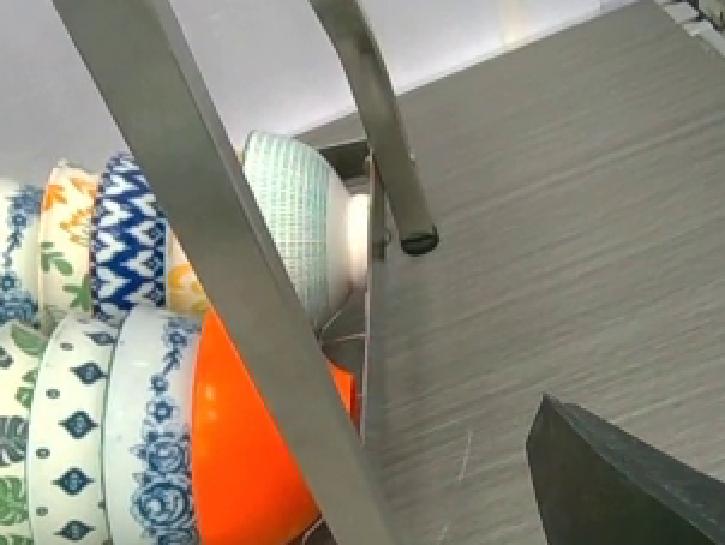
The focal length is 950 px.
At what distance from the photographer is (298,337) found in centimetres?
24.8

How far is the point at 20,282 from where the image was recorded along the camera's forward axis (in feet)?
1.508

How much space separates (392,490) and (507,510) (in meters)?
0.056

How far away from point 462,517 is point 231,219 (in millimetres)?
261

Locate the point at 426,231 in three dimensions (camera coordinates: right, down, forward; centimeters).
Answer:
(3.6, -2.4, 56.4)

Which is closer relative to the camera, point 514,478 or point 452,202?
point 514,478

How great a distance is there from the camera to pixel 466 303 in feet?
1.735

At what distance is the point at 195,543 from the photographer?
36.6 centimetres

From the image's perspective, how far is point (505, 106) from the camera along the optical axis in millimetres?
645

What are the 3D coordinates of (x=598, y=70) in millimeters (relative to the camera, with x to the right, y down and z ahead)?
(154, -132, 644)

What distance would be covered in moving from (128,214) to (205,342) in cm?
11.7

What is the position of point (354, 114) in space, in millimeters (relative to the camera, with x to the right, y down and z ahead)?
(-7, -114, 690)

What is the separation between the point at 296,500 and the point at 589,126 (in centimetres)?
34.5

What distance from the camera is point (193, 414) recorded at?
347 millimetres

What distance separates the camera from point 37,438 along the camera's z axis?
0.355 meters

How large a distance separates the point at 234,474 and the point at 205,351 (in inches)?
1.86

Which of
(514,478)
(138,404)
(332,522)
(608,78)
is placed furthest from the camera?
(608,78)

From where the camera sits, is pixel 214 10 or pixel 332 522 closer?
pixel 332 522

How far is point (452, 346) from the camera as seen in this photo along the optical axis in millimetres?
510

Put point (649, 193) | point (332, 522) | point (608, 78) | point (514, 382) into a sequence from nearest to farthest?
point (332, 522), point (514, 382), point (649, 193), point (608, 78)

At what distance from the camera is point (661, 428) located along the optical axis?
1.451ft

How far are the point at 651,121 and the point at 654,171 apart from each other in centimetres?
4.7

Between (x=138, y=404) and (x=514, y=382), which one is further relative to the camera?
(x=514, y=382)
